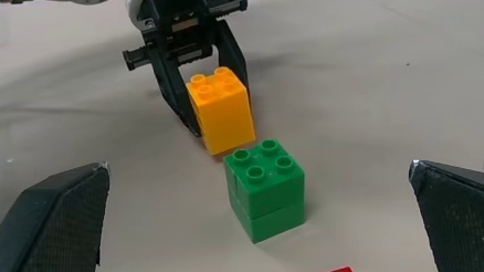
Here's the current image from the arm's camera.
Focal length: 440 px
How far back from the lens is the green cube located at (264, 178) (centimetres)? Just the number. 20.4
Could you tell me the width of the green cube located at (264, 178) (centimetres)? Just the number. 3.8
